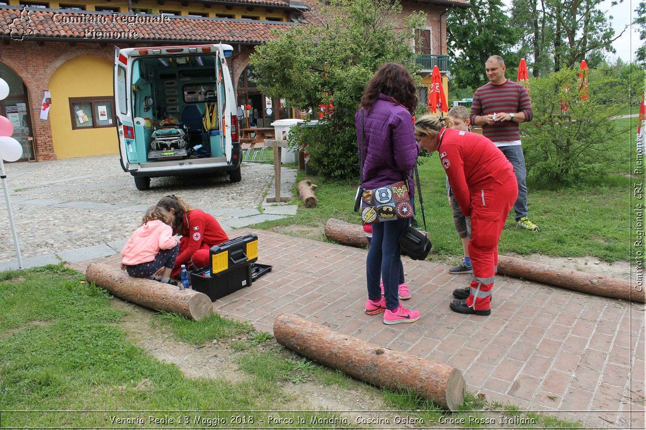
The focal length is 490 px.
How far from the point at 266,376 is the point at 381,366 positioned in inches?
29.1

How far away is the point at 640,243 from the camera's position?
5.29m

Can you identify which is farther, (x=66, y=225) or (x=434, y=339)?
(x=66, y=225)

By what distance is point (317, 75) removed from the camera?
980 centimetres

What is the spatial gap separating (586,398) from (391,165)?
6.25 ft

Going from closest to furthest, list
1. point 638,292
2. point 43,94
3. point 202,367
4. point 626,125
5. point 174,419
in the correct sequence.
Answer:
1. point 174,419
2. point 202,367
3. point 638,292
4. point 626,125
5. point 43,94

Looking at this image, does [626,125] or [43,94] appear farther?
[43,94]

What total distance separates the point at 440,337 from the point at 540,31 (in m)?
45.3

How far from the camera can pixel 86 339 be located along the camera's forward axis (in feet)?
11.7

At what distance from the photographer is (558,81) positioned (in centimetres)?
799

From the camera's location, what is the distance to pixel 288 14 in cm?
2569

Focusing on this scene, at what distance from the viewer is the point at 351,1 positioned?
38.1 feet

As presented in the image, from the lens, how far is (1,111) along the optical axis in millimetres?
17516

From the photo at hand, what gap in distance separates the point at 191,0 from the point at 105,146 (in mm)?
8196

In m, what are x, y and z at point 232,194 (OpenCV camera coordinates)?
(-1.74, -0.39, 9.43)

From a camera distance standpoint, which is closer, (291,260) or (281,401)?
(281,401)

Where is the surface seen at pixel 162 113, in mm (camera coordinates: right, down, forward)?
(-4049, -2573, 12352)

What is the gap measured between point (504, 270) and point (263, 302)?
7.61 feet

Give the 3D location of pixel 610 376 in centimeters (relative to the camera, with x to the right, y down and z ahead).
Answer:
(177, 100, 301)

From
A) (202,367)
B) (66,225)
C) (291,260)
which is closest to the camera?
(202,367)

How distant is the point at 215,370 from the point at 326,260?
94.1 inches

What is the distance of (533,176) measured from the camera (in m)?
8.76

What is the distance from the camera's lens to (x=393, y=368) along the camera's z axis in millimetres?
2834
